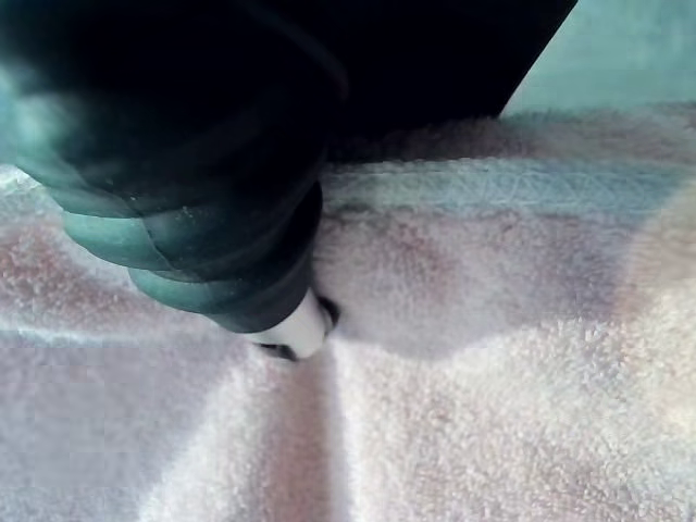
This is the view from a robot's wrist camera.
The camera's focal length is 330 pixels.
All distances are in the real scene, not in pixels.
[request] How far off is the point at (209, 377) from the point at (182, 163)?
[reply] 6.8 cm or so.
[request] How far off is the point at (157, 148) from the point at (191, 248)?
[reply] 1.6 cm or so.
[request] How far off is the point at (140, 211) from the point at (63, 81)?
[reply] 1.9 cm or so.
